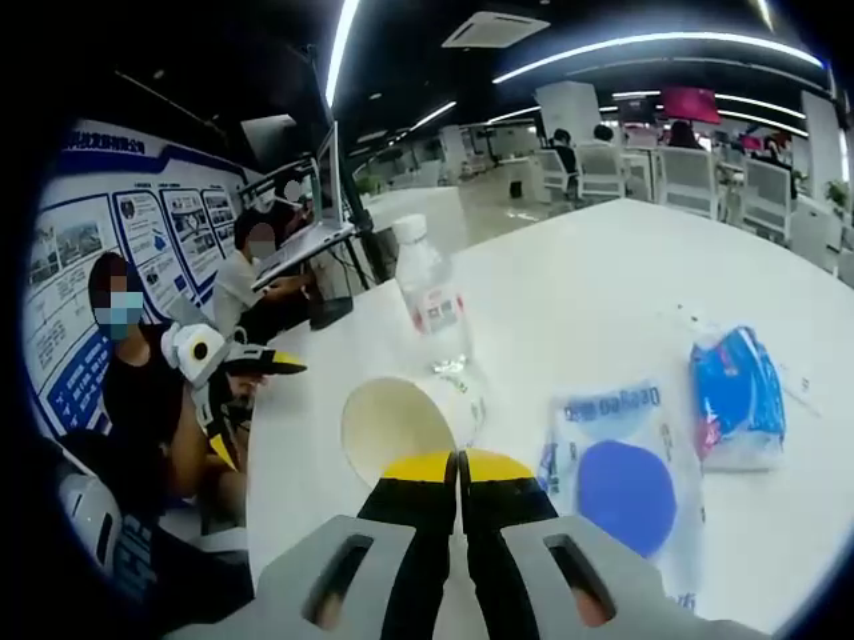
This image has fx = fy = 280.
In reality, the bottle located at (424,274) is 1.9 in wide.
The paper cup located at (395,419) appears at a camera distance of 5.3 in.
The bottle located at (424,274) is at a depth of 10.2 in.
